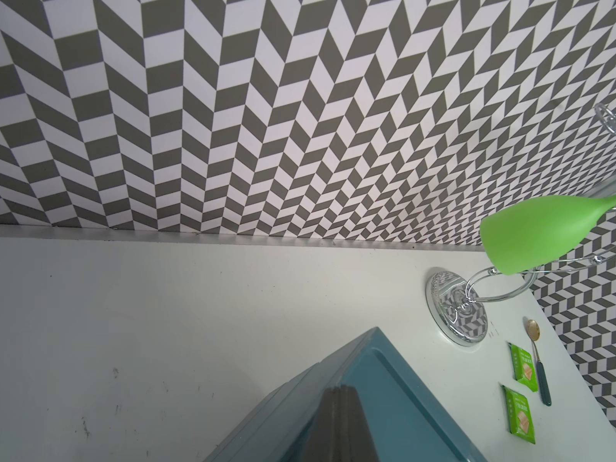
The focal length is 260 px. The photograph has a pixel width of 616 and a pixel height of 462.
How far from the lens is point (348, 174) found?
371mm

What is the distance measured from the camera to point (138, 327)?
0.952ft

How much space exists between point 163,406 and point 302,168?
289mm

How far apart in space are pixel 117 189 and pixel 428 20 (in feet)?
1.158

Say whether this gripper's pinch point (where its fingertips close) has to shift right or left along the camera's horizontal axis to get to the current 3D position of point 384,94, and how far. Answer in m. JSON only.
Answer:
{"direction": "right", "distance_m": 0.080}

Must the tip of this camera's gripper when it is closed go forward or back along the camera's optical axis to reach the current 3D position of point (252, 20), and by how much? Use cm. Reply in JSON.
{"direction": "forward", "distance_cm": 11.5}

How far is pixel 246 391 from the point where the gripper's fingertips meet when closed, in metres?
0.244

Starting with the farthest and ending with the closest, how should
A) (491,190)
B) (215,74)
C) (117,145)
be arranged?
(491,190)
(117,145)
(215,74)

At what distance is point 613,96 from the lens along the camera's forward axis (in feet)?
1.216

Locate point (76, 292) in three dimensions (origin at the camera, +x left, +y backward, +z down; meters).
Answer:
(0.249, -0.290, 0.064)

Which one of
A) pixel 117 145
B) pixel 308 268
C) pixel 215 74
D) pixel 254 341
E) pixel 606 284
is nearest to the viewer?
pixel 215 74

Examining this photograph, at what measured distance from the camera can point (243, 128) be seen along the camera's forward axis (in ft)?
0.912

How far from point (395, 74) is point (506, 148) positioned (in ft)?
0.913

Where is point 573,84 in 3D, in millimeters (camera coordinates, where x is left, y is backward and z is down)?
(-358, -337, -186)

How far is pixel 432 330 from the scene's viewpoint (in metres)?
0.462

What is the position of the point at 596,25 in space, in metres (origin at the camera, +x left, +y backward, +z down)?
(-0.318, -0.276, -0.213)

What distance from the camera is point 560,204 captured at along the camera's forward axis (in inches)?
11.30

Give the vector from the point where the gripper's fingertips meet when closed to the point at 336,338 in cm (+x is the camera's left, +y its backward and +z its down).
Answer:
(-3.9, -28.8, 9.8)

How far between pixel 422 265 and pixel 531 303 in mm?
382

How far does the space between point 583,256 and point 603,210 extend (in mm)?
562

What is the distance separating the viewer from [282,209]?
1.293 ft

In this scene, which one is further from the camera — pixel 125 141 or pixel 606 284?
pixel 606 284

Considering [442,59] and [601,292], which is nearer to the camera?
[442,59]

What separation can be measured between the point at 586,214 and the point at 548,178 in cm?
32.7

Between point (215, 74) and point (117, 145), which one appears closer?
point (215, 74)

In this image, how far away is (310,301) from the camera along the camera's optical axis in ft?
1.303

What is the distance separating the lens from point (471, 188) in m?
0.477
